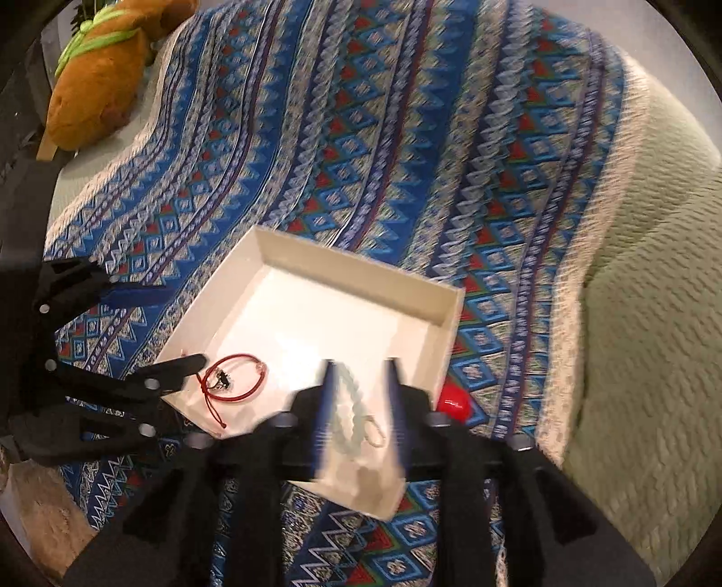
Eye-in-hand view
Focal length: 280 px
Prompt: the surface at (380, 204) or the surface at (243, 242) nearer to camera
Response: the surface at (243, 242)

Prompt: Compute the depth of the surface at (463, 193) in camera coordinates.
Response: 282 mm

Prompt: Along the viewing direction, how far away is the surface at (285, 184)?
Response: 332 mm

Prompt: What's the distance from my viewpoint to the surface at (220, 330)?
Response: 240 mm

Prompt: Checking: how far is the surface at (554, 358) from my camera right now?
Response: 228 mm

